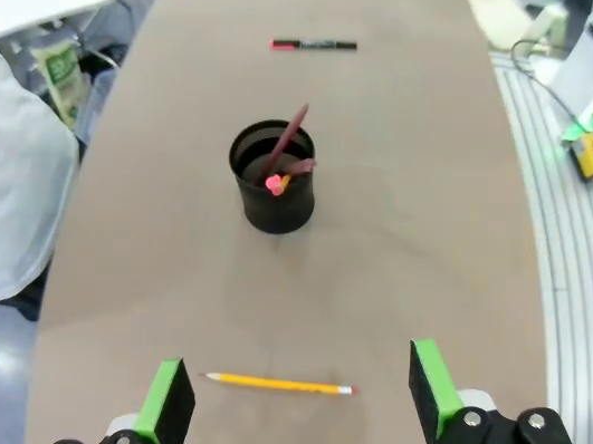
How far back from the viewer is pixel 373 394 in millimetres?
379

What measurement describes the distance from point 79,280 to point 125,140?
206mm

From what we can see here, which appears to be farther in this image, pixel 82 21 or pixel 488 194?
pixel 82 21

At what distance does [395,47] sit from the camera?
586 mm

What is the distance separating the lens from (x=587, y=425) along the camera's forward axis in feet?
1.478

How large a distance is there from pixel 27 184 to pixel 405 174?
534 millimetres

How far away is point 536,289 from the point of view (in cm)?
41.6

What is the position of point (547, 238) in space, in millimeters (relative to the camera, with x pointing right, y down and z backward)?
(417, 21, -585)

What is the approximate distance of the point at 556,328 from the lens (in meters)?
0.521

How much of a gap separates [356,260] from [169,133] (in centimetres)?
30.3

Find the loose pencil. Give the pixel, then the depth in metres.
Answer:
(280,384), 0.382 metres

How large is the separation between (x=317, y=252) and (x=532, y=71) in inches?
26.93

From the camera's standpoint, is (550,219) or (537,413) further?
(550,219)

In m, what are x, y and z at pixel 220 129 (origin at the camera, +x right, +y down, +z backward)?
(-0.101, -0.124, -0.526)

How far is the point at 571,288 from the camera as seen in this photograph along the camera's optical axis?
54.6 centimetres

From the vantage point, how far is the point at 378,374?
15.27 inches

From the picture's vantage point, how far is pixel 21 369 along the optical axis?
129.7 cm

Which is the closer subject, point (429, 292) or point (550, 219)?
point (429, 292)

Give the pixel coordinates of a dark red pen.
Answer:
[284,141]
